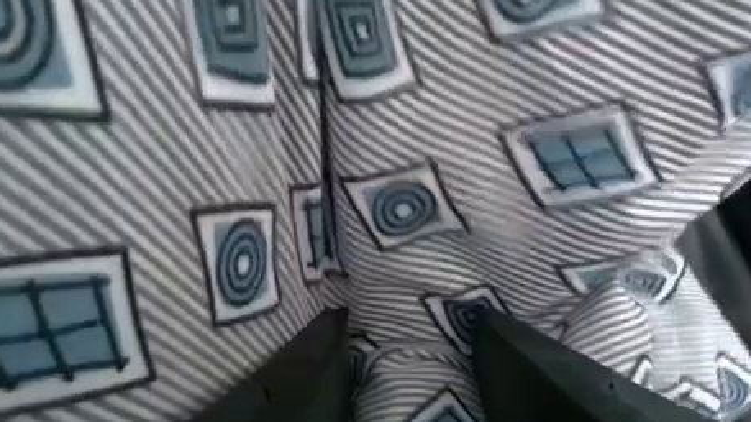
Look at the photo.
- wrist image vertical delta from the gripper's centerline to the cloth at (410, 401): down: 0.004 meters
